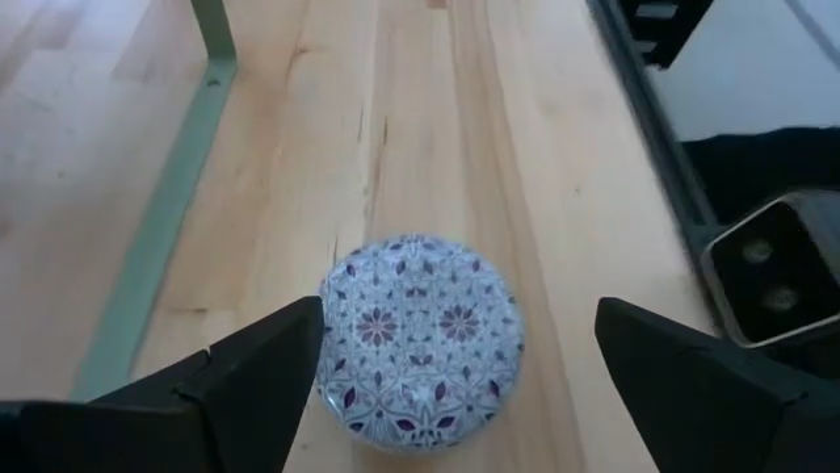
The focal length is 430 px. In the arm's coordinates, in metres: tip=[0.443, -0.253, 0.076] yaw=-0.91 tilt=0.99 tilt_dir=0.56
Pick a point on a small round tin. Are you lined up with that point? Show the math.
Small round tin: pixel (420, 344)
Where the gripper would land if lowered vertically: (456, 328)
Gap right in the picture ≈ -0.009 m
Gap up in the picture ≈ -0.004 m
Picture right, in the arm's axes = (cos(yaw), sin(yaw)) = (cos(-0.91), sin(-0.91)) = (0.614, -0.790)
Picture up, in the arm's axes = (-sin(yaw), cos(yaw)) = (0.790, 0.614)
Move = gap right × picture right + gap up × picture up = -0.009 × (0.614, -0.790) + (-0.004) × (0.790, 0.614) = (-0.009, 0.005) m
Target = tip + move = (0.443, -0.253) + (-0.009, 0.005) = (0.434, -0.248) m
Length of the move = √((-0.009)² + 0.005²) = 0.010 m
Lined up (within 0.02 m)? 0.010 < 0.02, so yes
